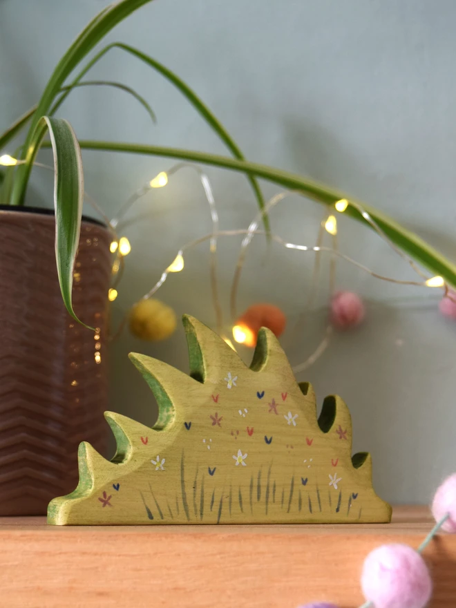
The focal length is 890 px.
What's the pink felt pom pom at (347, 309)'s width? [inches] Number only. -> 0.8
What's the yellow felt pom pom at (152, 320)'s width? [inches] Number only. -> 1.0
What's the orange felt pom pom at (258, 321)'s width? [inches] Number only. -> 1.1
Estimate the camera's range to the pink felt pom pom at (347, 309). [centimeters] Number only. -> 46.0
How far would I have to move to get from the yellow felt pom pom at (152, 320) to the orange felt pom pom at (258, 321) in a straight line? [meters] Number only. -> 0.054
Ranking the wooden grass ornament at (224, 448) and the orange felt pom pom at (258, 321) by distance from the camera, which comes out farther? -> orange felt pom pom
